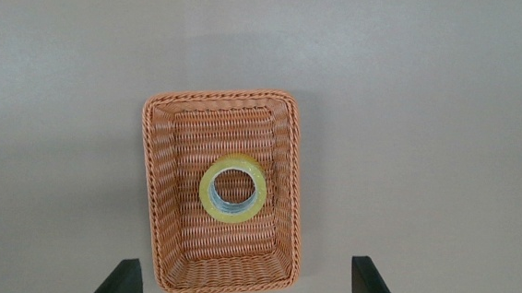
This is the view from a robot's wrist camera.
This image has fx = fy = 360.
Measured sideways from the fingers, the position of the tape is 5.4 cm to the left.
